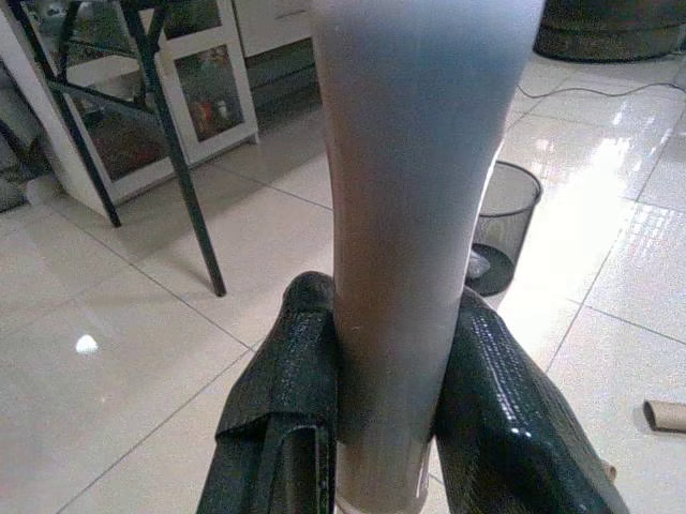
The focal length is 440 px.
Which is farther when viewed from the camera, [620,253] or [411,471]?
[620,253]

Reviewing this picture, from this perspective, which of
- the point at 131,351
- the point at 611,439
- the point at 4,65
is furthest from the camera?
the point at 4,65

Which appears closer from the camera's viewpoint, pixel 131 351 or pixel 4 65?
pixel 131 351

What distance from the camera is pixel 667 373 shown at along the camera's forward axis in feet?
2.67

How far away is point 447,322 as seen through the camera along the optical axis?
0.07m

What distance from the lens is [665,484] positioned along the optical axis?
67.3 centimetres

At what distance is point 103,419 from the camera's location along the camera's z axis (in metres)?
0.83

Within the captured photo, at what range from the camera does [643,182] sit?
1.31m

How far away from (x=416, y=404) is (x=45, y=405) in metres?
1.03

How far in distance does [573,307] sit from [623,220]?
1.316 feet

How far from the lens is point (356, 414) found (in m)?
0.07

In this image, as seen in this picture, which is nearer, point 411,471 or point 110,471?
point 411,471

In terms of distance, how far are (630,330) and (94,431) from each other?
106.8 centimetres

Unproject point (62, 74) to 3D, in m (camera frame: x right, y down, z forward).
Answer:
(-0.701, -0.456, 1.069)

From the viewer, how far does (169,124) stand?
83.1 centimetres

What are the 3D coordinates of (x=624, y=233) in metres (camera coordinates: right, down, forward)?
(0.717, -0.066, 1.131)

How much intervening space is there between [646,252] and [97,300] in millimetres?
1363

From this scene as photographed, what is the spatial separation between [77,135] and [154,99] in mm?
546

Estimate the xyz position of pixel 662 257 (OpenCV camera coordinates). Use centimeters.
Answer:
(76.0, -0.4, 105.1)

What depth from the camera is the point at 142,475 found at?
747 millimetres

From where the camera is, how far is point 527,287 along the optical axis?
3.298ft

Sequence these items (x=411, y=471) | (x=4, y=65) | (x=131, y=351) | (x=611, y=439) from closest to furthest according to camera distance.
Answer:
1. (x=411, y=471)
2. (x=611, y=439)
3. (x=131, y=351)
4. (x=4, y=65)

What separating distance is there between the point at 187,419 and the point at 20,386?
382mm
